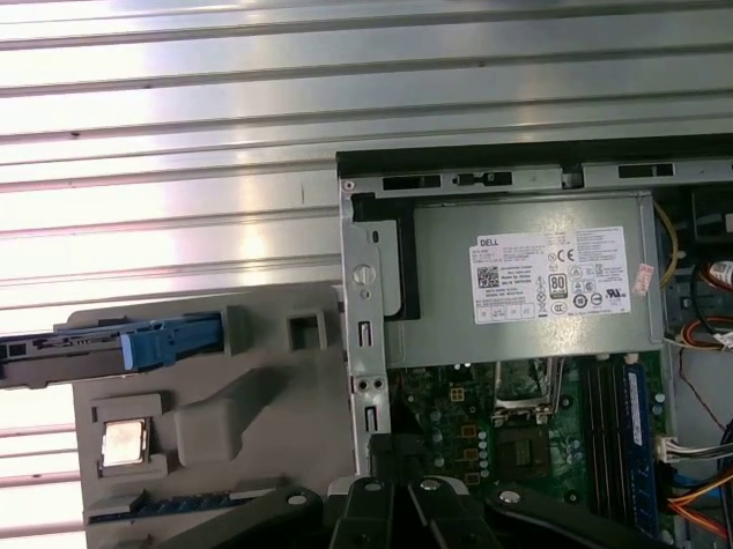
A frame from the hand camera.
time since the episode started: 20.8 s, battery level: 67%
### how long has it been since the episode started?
it's been 20.8 s since the episode started.

### In this picture, how far from the camera is pixel 252,254 (millimetres)? Digits only.
379

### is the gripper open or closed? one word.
closed

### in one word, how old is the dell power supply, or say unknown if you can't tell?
unknown

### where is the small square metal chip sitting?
it's in a slot on the grey tray, to the left of the open computer case.

### Along the camera's depth axis, how much farther is pixel 522,67 than pixel 688,259 (millimetres)? Digits only.
67

